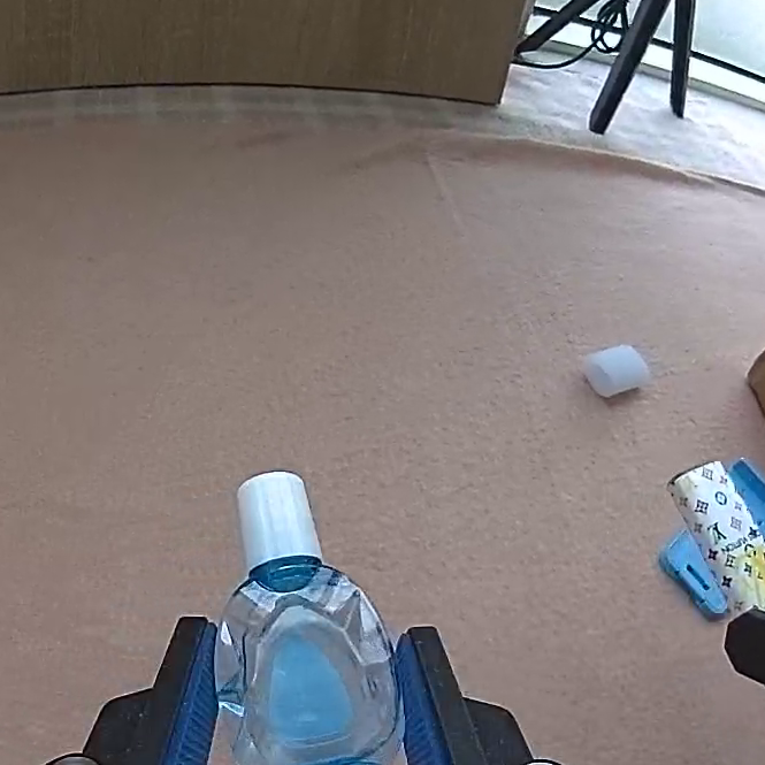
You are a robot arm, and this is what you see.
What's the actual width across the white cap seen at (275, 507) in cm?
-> 1.2 cm
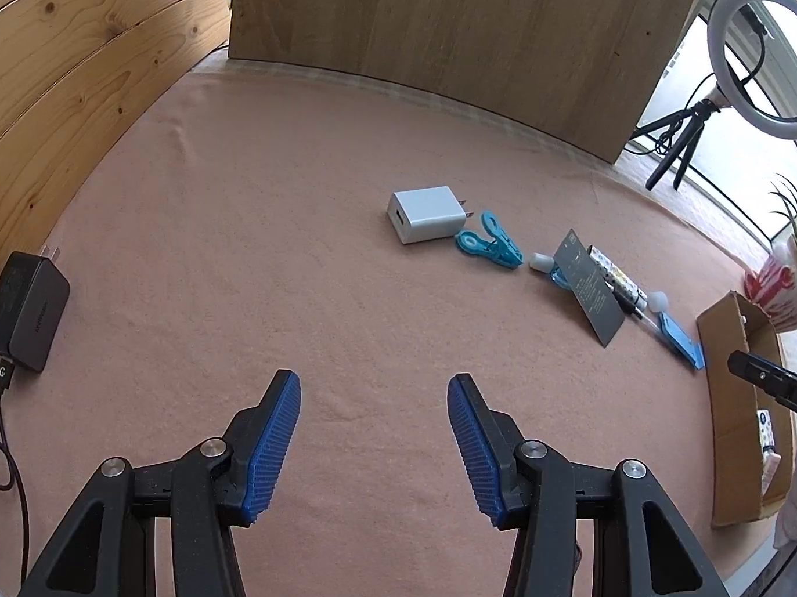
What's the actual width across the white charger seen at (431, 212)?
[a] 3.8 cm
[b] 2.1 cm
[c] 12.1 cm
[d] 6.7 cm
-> [a] 3.8 cm
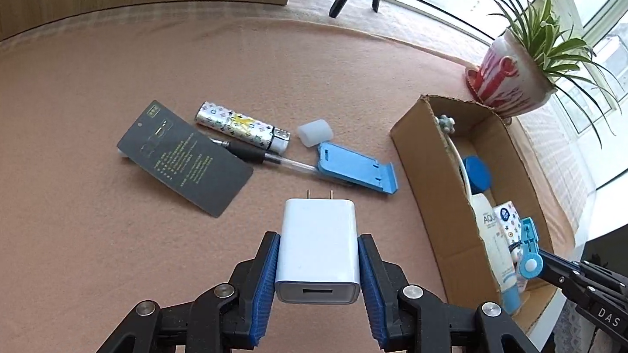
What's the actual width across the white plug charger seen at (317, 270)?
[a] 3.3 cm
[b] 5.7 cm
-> [a] 3.3 cm
